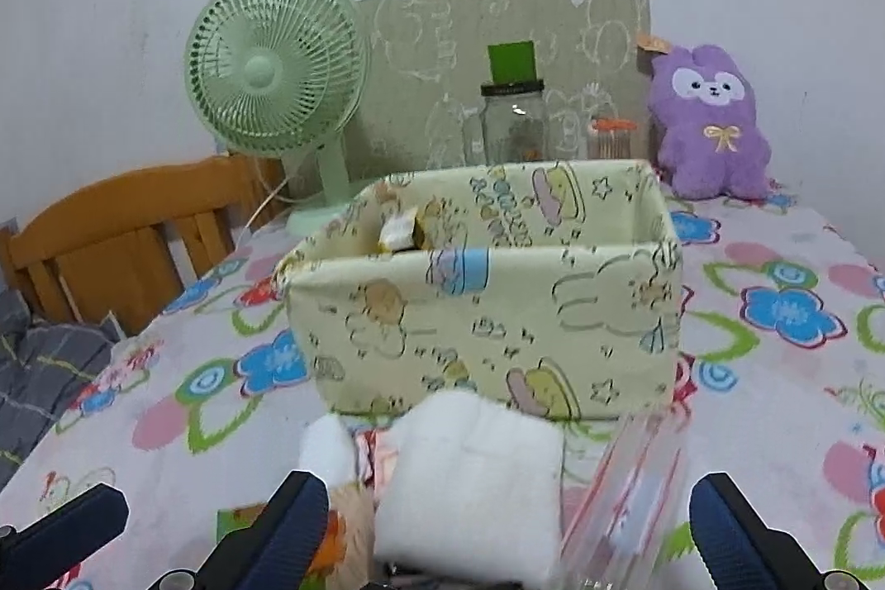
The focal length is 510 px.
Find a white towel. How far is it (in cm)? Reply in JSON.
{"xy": [468, 506], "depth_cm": 18.4}
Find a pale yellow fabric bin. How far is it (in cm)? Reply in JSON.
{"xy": [542, 294], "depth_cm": 21.8}
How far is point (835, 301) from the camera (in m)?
0.332
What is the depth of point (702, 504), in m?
0.106
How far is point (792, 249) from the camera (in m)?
0.409
